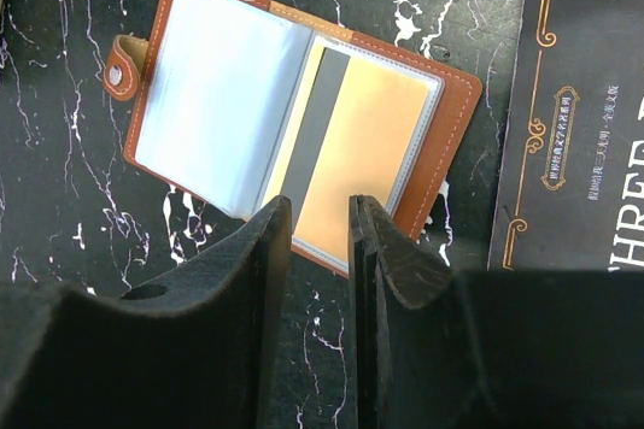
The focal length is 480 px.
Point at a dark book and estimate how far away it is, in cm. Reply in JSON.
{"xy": [615, 178], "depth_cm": 17.3}
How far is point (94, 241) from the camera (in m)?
0.274
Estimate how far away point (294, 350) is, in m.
0.240
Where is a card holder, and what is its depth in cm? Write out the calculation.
Position in the image: (238, 76)
Edge pixels: (113, 47), (438, 188)
Apparent size = √((438 − 113)² + (188 − 47)²) = 354 px
True size ≈ 15.7 cm
Distance = focal length × true size / apparent size = 480 × 15.7 / 354 = 21.3 cm
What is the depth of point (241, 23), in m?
0.207
